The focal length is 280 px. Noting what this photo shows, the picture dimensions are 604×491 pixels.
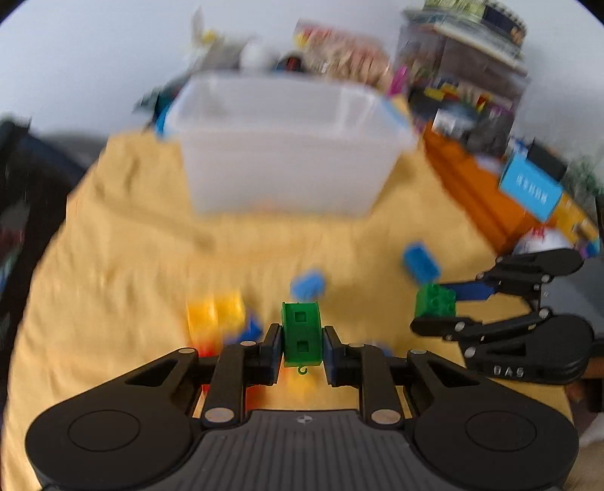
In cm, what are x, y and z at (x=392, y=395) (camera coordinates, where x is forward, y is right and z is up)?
(6.8, 2.4, -3.4)

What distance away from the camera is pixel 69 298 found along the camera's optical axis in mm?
214

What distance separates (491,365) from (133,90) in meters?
0.899

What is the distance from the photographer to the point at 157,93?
45.7cm

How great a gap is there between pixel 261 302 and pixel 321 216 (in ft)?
0.486

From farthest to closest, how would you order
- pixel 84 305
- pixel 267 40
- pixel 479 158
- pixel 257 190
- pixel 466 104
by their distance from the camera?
pixel 267 40, pixel 466 104, pixel 479 158, pixel 257 190, pixel 84 305

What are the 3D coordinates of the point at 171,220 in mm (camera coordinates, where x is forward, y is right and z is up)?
(306, -154, 59)

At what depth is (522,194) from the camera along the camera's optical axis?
0.979 feet

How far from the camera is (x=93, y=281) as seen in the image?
9.14 inches

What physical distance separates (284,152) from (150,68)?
617 millimetres

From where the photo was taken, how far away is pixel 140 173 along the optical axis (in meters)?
0.340

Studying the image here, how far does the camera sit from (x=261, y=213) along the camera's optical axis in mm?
334

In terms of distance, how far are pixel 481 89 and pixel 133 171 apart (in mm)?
733

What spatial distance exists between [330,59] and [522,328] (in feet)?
1.967

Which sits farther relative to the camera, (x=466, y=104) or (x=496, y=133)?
(x=466, y=104)

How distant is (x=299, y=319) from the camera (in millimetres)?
142

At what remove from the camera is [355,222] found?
1.154 ft

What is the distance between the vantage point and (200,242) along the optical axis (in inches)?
11.14

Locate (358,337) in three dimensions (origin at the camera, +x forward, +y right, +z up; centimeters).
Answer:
(24.6, 5.1, -6.1)

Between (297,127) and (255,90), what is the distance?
0.166 metres

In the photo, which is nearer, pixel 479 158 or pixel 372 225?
pixel 372 225

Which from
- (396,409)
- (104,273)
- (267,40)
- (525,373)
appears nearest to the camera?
(396,409)

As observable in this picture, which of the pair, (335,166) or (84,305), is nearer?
(84,305)
